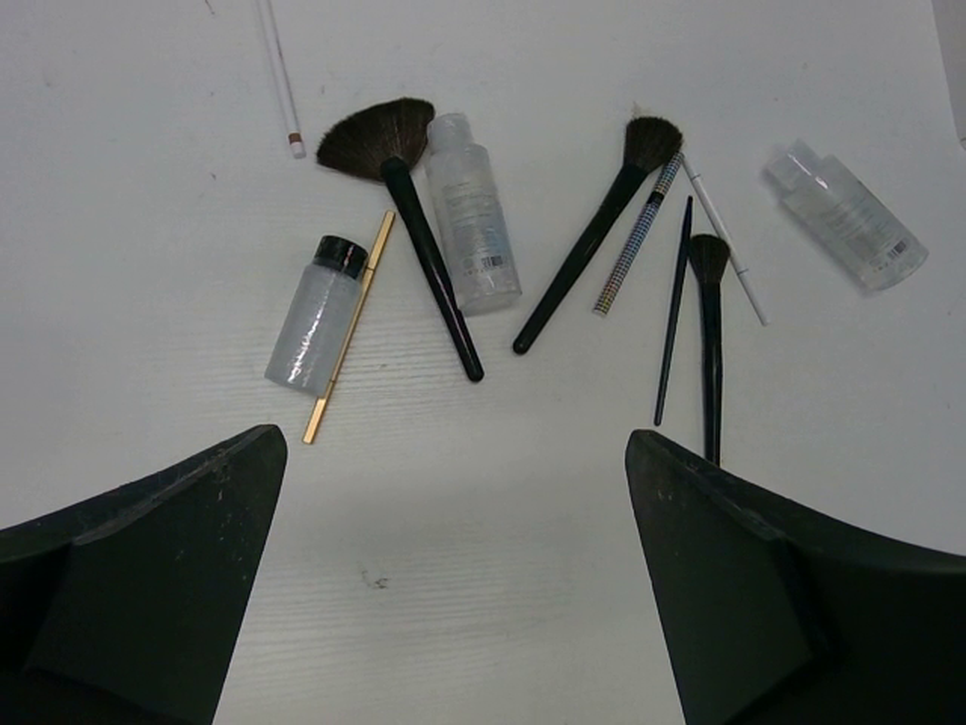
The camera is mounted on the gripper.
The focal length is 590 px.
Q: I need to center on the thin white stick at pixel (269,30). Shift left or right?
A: left
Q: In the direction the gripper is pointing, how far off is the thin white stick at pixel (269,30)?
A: about 12.8 inches
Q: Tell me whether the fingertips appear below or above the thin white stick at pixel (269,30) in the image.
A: below
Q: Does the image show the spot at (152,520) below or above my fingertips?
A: below
